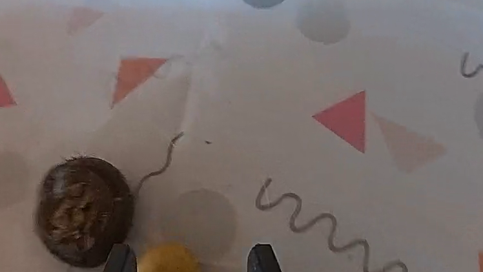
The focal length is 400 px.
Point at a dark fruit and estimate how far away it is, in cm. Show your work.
Location: (86, 204)
Endpoints: (74, 265), (95, 157)
Size in pixels = √((95 − 74)² + (265 − 157)²) = 110 px
True size ≈ 4.4 cm
Depth = focal length × true size ÷ size in pixels = 400 × 4.4 ÷ 110 = 16.0 cm
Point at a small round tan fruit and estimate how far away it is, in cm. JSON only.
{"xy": [168, 271], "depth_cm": 13.4}
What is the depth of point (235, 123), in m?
0.171
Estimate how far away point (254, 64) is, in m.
0.180
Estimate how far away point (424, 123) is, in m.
0.150
